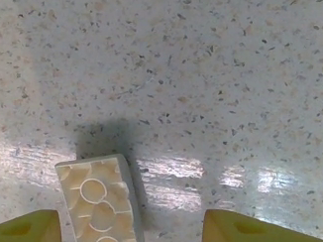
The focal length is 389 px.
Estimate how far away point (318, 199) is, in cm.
19.6
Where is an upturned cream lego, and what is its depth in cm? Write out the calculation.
Pixel: (101, 215)
Edges: (73, 224), (139, 208)
Span in pixels = sqrt((139 - 73)^2 + (224 - 208)^2) = 68 px
True span: about 3.5 cm
Distance from the camera = focal length * true span / span in pixels = 389 * 3.5 / 68 = 20.0 cm
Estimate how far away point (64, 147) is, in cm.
21.0
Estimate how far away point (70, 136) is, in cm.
20.8
